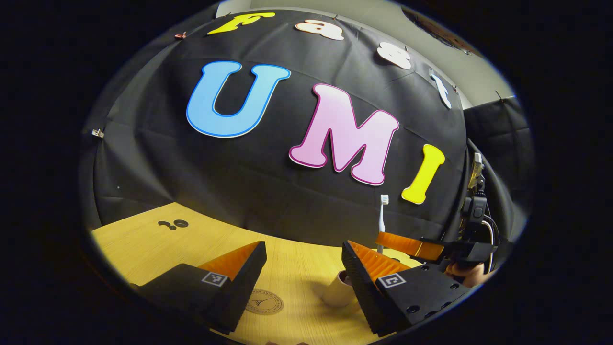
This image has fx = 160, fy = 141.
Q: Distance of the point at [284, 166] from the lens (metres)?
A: 0.469
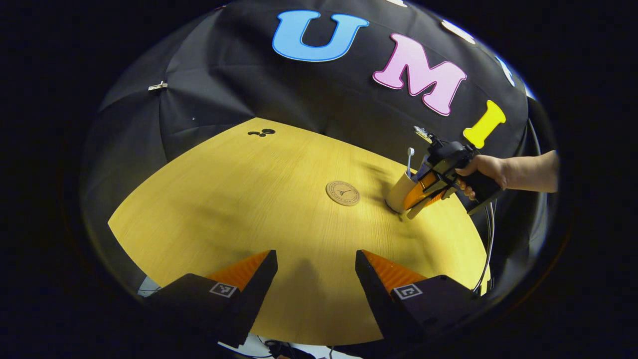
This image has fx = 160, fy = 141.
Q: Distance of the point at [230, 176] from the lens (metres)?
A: 0.318
